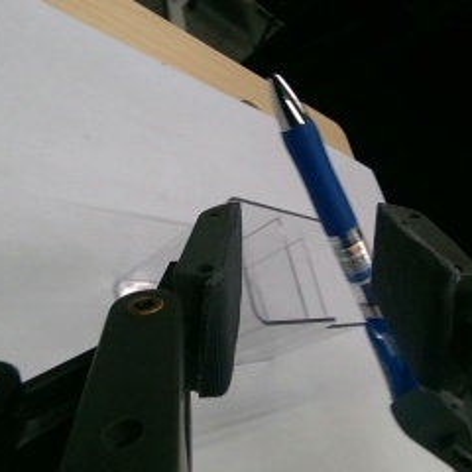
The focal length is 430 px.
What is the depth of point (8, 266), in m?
0.212
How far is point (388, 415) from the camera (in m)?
0.410
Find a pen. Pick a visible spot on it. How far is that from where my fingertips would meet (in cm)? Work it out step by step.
Where the fingertips would meet: pixel (315, 264), depth ≈ 11.4 cm
Pen: pixel (301, 134), depth ≈ 14.0 cm
Ahead = object depth − fingertip depth = 14.0 − 11.4 = 2.6 cm
Right of the fingertips ≈ -0.2 cm
Down from the fingertips ≈ -4.1 cm
Distance = √(ahead² + right² + down²) = √(2.6² + (-0.2)² + (-4.1)²) = 4.9 cm
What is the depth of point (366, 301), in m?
0.159
